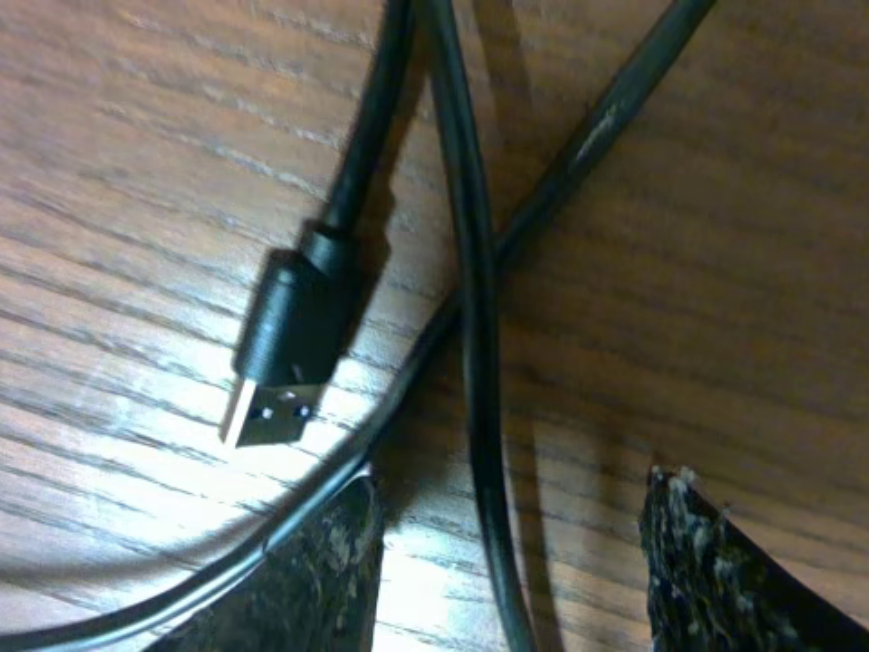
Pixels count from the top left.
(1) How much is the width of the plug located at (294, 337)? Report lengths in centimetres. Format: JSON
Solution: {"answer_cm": 1.4}
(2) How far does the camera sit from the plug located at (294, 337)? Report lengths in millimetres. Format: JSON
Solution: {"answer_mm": 83}
